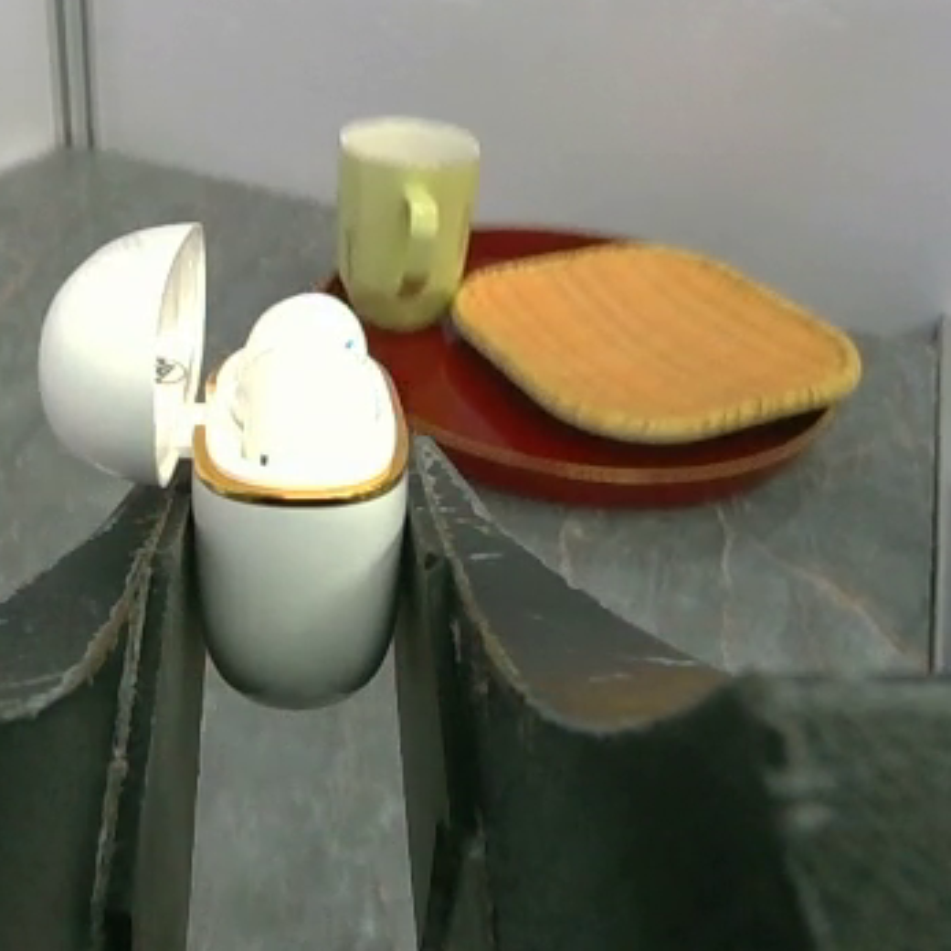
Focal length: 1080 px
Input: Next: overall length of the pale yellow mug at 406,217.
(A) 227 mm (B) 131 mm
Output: (B) 131 mm
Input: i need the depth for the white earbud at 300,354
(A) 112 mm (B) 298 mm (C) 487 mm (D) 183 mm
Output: (A) 112 mm
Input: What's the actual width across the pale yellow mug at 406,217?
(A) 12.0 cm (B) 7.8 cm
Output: (B) 7.8 cm
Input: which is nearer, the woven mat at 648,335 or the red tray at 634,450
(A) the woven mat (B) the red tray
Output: (B) the red tray
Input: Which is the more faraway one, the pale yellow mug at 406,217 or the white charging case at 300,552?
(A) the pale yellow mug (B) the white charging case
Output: (A) the pale yellow mug
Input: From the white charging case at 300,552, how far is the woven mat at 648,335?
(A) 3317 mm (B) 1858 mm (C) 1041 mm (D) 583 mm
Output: (D) 583 mm
